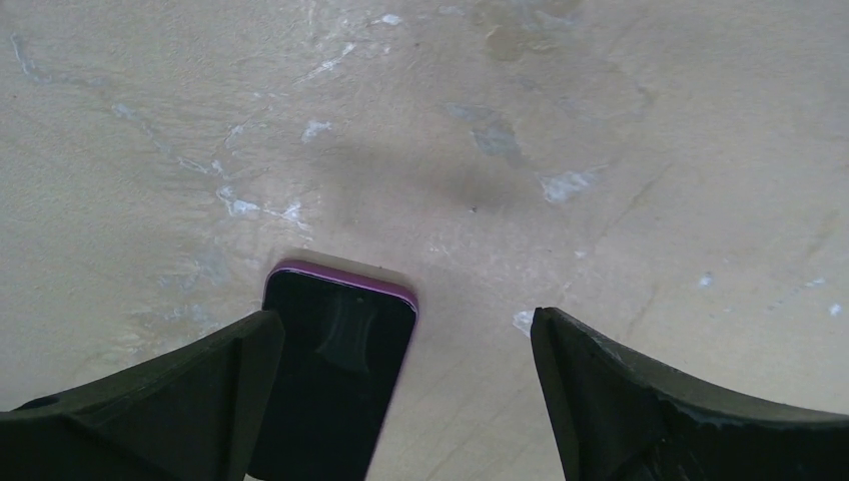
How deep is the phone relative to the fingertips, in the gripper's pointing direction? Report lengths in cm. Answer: 2.9
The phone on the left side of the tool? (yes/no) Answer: yes
